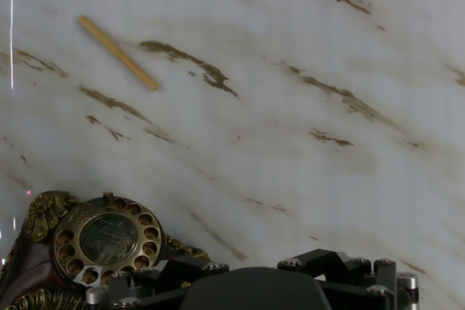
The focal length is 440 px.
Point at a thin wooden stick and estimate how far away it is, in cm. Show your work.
Location: (103, 39)
Edge pixels: (79, 16), (156, 88)
Span in the image = √((156 − 79)² + (88 − 16)²) = 105 px
Actual span ≈ 10.2 cm
Distance from the camera = focal length × actual span ÷ span in the image = 440 × 10.2 ÷ 105 = 42.7 cm
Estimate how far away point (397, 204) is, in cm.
44.9
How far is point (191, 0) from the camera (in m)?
0.440
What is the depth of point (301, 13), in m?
0.443
